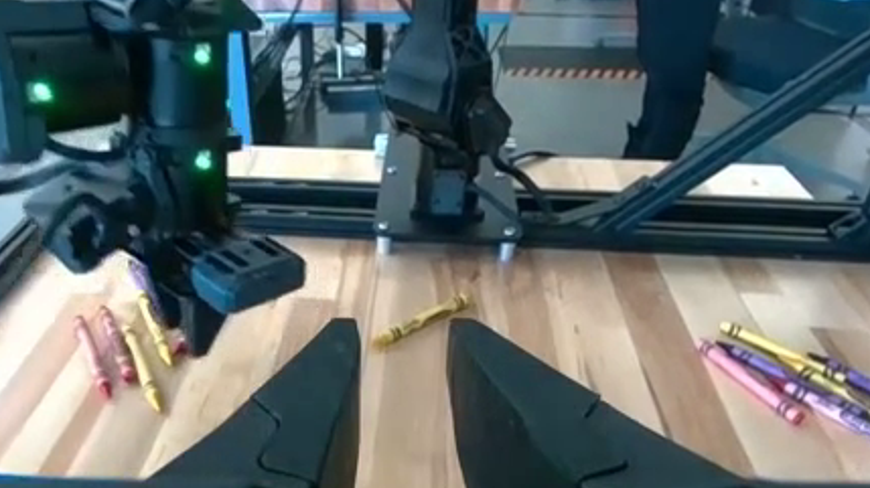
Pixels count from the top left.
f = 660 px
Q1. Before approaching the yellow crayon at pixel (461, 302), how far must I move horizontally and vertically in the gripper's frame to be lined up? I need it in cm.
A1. 7.4 centimeters to the right, 16.5 centimeters down

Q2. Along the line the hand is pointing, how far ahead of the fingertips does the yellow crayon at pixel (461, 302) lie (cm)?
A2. roughly 36.5 centimeters

